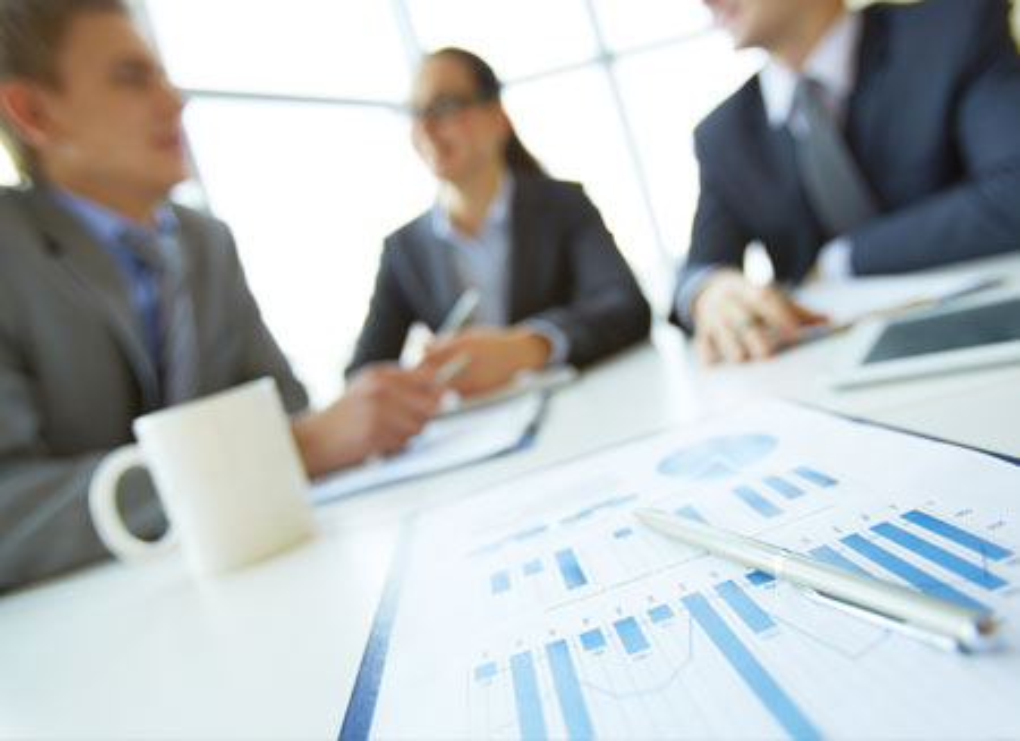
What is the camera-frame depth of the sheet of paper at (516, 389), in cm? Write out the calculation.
Edge pixels: (439, 411), (577, 372)
True size across the view ~ 19.6 cm
Apparent size = sqrt((577 - 439)**2 + (411 - 372)**2) = 143 px
Focal length ~ 640 px
Distance from the camera = focal length * true size / apparent size = 640 * 19.6 / 143 = 87.7 cm
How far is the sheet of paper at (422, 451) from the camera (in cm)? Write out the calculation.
Edge pixels: (310, 485), (539, 416)
True size across the view ~ 24.4 cm
Apparent size = sqrt((539 - 310)**2 + (485 - 416)**2) = 239 px
Distance from the camera = focal length * true size / apparent size = 640 * 24.4 / 239 = 65.3 cm
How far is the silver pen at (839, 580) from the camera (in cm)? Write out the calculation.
Edge pixels: (636, 516), (994, 637)
True size across the view ~ 11.2 cm
Apparent size = sqrt((994 - 636)**2 + (637 - 516)**2) = 378 px
Distance from the camera = focal length * true size / apparent size = 640 * 11.2 / 378 = 19.0 cm
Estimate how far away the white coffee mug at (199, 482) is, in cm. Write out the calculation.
Edge pixels: (93, 526), (301, 460)
True size across the view ~ 15.7 cm
Apparent size = sqrt((301 - 93)**2 + (526 - 460)**2) = 218 px
Distance from the camera = focal length * true size / apparent size = 640 * 15.7 / 218 = 46.1 cm
